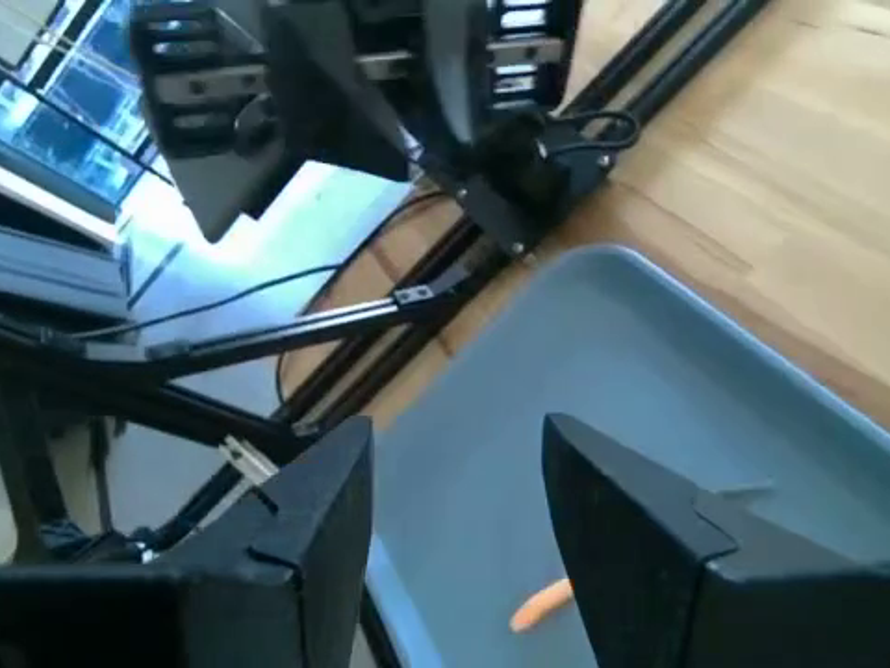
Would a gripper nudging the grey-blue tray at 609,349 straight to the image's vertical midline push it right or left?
left
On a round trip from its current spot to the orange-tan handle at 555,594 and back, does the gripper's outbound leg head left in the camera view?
no
